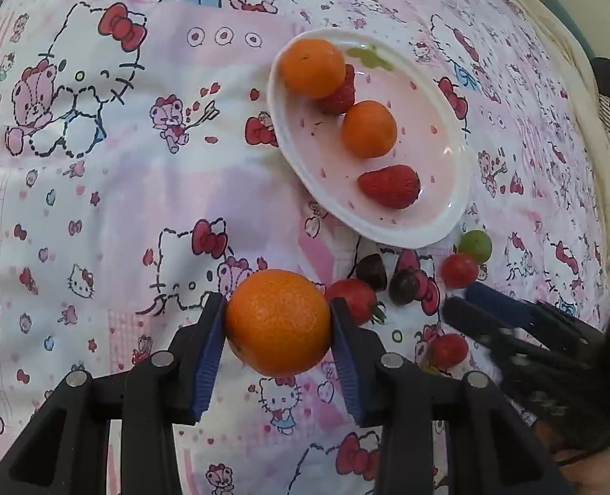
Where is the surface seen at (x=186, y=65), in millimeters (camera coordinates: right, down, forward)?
(-84, -131, 172)

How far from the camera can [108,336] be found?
5.26 inches

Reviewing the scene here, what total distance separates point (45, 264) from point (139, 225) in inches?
2.42

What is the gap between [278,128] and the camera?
0.173m

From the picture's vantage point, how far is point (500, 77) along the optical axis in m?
0.338

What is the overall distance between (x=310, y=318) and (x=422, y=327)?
0.149m

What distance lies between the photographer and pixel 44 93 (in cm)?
12.0

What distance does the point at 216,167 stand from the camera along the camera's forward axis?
168mm

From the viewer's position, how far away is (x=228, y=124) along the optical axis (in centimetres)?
18.2

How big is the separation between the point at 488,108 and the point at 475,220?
16.8 cm

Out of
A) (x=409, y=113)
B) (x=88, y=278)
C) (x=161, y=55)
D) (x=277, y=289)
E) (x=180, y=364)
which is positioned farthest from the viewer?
(x=409, y=113)

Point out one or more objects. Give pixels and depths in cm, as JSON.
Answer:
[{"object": "pink cartoon-print cloth", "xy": [80, 188], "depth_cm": 12.4}, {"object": "white plate", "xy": [459, 196], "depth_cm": 24.0}]

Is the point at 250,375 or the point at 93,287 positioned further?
the point at 250,375

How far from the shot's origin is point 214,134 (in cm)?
17.9

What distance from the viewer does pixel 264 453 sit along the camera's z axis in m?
0.134

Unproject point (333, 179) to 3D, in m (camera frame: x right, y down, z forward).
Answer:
(0.021, -0.050, 0.213)

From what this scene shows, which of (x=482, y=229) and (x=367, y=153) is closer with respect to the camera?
(x=367, y=153)

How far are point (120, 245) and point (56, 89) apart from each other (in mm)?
124
